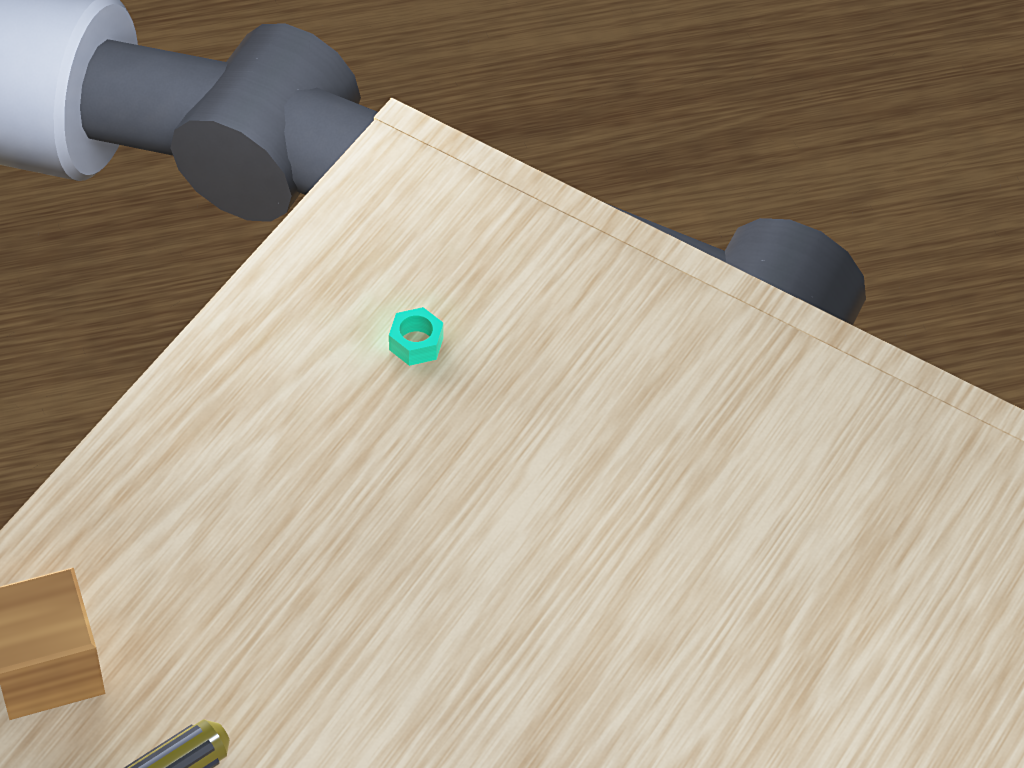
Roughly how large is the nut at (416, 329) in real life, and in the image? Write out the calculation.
Real span ≈ 1.5 cm
Edge pixels: (416, 308), (416, 363)
Span in pixels = 363 - 308 = 55 px
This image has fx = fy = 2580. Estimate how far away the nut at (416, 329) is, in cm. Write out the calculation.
Depth = focal length * real span / span in pixels = 2580 * 1.5 / 55 = 70.4 cm
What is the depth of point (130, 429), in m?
0.656
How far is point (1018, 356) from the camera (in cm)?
260.6
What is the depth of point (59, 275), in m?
2.635
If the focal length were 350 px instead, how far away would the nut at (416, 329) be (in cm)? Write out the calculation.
Depth = focal length * real span / span in pixels = 350 * 1.5 / 55 = 9.5 cm
